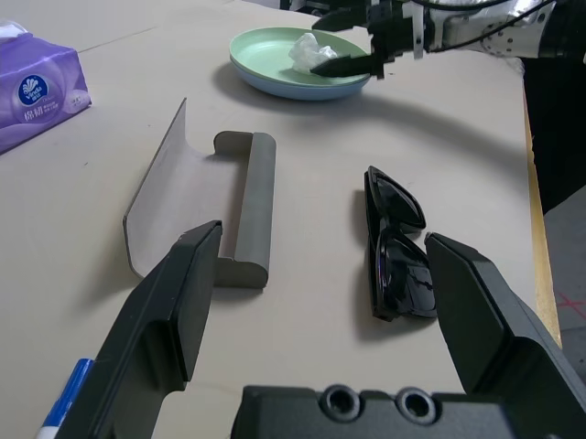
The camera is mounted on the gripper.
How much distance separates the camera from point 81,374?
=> Looks like 18.2 cm.
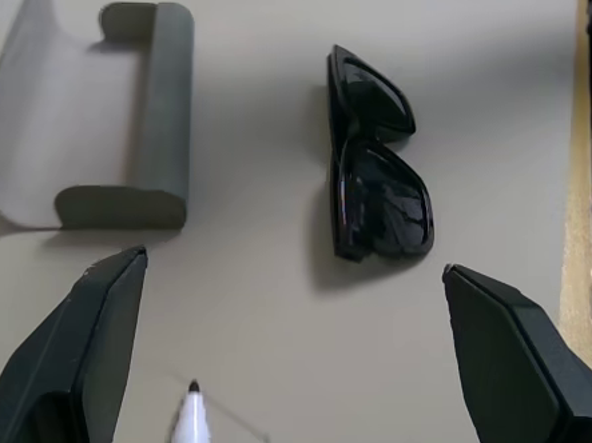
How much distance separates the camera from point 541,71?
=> Looks like 37.0 cm.
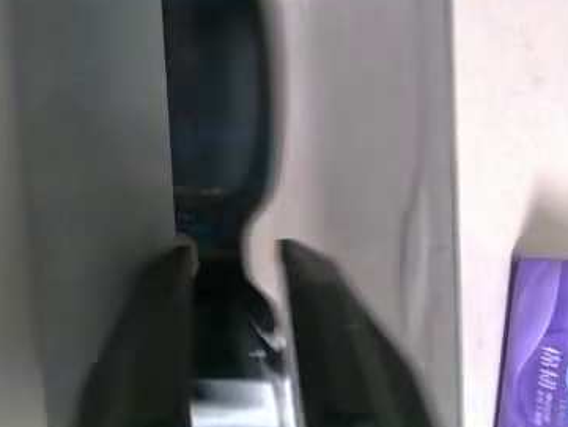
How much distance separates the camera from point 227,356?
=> Looks like 12.2 cm.
